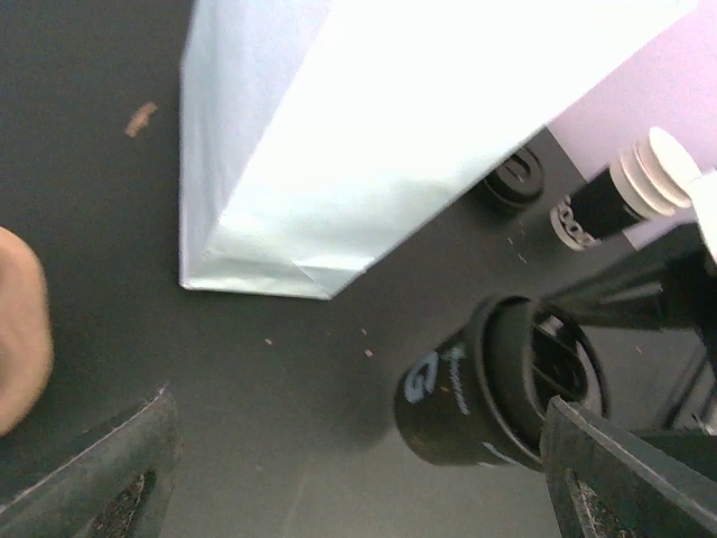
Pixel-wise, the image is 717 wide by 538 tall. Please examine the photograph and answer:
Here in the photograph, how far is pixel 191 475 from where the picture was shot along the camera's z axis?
9.72 inches

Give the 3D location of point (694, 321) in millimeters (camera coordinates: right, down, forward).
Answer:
(169, 25, 220)

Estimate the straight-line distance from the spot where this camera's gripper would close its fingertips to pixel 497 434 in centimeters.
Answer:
12.0

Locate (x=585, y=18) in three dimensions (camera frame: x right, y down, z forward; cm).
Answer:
(8.0, -8.9, 15.3)

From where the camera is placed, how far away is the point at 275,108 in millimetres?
174

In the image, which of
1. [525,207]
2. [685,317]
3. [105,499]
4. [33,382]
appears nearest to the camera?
[105,499]

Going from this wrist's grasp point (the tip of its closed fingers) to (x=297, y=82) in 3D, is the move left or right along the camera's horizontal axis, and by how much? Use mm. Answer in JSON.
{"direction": "left", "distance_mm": 23}

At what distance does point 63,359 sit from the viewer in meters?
0.24

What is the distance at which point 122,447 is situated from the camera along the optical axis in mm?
74

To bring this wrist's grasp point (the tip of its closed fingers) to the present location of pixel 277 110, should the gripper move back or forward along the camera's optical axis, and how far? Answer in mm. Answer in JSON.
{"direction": "forward", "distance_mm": 76}

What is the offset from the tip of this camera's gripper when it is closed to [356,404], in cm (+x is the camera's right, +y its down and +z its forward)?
(-0.3, 6.1, 22.0)

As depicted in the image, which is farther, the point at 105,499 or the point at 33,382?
the point at 33,382

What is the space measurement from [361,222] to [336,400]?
0.13 metres

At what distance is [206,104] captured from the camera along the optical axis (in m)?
0.27

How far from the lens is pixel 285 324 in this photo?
31.7 centimetres

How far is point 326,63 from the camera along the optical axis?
15.5 cm

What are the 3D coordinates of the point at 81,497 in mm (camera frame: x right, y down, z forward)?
(-41, 33, 64)

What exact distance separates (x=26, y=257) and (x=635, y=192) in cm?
52.5

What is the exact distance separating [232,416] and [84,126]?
0.23m

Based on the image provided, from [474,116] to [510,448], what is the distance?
0.477 feet

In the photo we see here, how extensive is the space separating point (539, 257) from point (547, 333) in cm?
31.3

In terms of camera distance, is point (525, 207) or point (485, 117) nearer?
point (485, 117)

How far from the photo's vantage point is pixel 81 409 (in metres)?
0.24

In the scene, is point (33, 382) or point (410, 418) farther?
point (410, 418)

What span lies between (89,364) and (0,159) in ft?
0.47

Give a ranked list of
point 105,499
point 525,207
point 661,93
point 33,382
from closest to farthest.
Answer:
point 105,499, point 33,382, point 525,207, point 661,93

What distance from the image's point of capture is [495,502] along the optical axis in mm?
334
